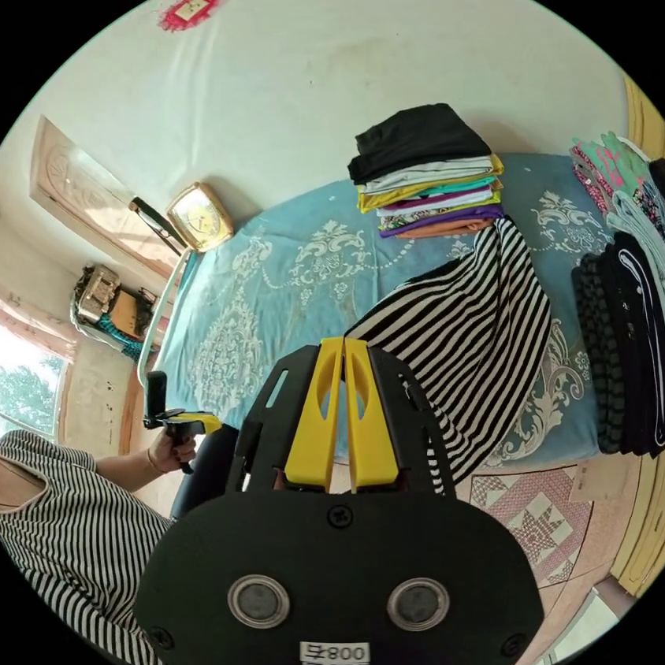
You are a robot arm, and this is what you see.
Which one is deeper in the image, the surface at (299, 219) or the surface at (453, 194)?
Answer: The surface at (299, 219).
which one closer to camera, the surface at (473, 451) or the surface at (363, 215)?
Answer: The surface at (473, 451).
For my depth test, please say which of the surface at (341, 250) and the surface at (484, 420) is the farther object.
Answer: The surface at (341, 250).
Give me the range from the camera to the surface at (373, 302). Answer in cm.
Answer: About 58.6 centimetres.
Calculate the distance from the surface at (373, 302) to the surface at (341, 250). Answer in cm.
Answer: About 25.6 centimetres.
Let me check the distance from the surface at (453, 194) to the surface at (363, 215). Answer in cm.
Answer: About 36.7 centimetres.
